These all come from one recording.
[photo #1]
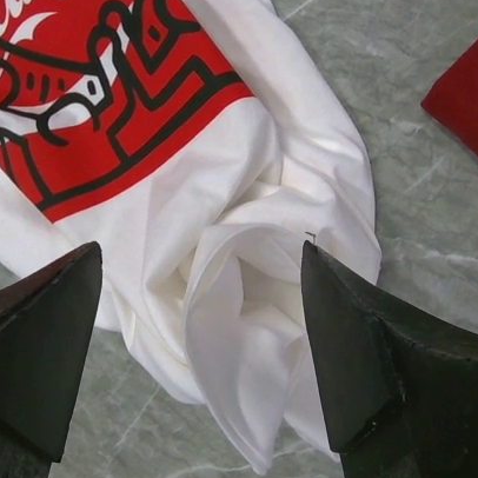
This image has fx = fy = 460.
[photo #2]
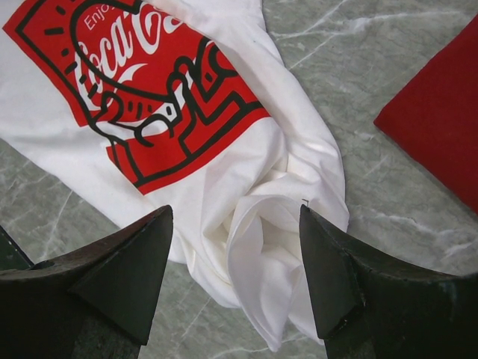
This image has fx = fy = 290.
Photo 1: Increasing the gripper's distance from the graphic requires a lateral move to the right.
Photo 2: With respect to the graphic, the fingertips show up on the right side of the frame.
